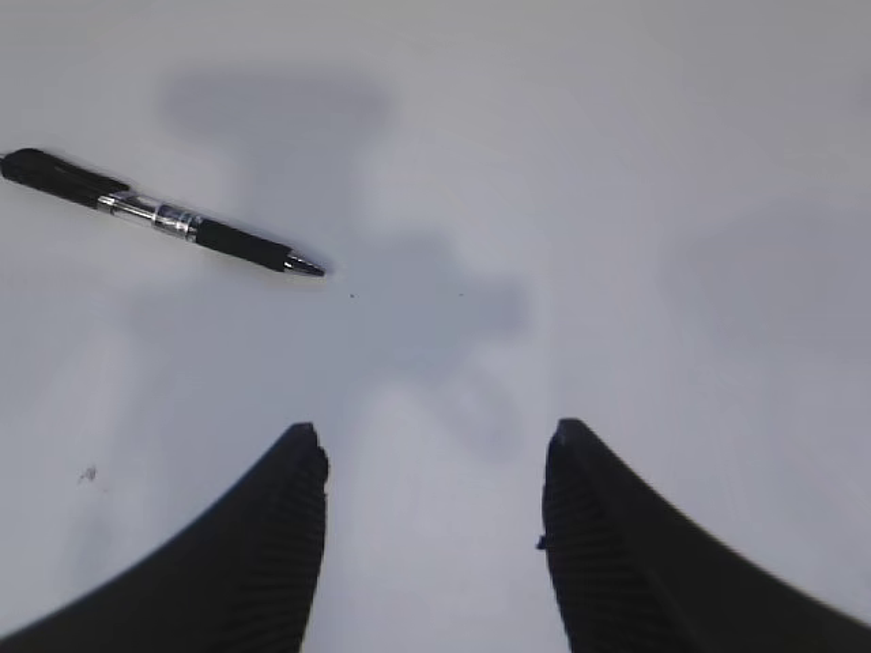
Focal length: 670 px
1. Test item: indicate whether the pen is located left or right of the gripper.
left
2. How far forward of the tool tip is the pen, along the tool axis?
18 centimetres
